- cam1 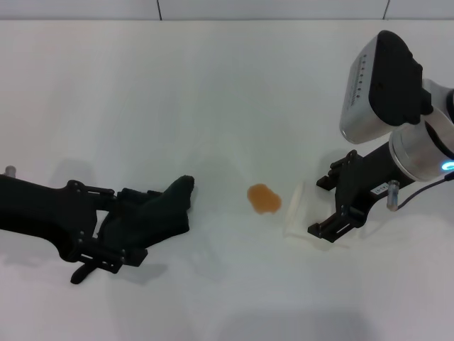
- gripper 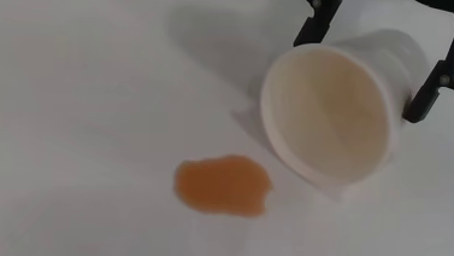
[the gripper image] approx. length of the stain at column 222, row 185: 47 mm
